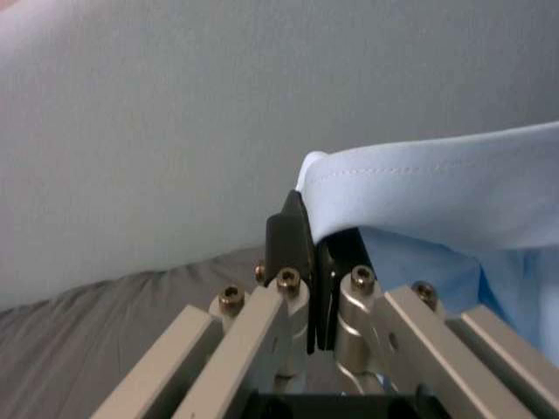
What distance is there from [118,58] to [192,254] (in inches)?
11.37

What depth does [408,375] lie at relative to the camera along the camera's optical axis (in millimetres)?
76

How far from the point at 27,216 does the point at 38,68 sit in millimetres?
253

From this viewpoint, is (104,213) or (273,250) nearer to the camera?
(273,250)

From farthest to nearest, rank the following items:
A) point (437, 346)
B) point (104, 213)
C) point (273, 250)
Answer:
point (104, 213) > point (273, 250) > point (437, 346)

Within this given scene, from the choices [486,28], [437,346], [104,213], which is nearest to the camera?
[437,346]

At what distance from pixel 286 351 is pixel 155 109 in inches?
16.06

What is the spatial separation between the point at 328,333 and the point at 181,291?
431mm

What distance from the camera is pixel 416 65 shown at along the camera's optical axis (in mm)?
364

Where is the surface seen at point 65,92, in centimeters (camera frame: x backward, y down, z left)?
(-41.9, -13.2, 31.7)

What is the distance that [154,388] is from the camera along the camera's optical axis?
0.203ft

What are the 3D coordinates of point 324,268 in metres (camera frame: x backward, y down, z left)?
(-0.105, 0.016, -0.018)

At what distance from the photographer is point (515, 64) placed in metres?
0.355

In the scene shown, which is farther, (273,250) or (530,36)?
(530,36)

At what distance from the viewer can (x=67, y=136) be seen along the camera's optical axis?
453mm

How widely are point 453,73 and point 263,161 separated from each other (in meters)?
0.276

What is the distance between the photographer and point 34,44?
39.4 centimetres

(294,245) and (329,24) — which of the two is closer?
(294,245)

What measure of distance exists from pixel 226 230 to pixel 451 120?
1.254ft

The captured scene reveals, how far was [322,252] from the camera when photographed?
111 millimetres

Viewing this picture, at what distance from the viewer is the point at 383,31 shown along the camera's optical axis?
0.349 m

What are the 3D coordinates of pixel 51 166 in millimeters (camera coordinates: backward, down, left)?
(-483, -58, 388)

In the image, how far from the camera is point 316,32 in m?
0.356
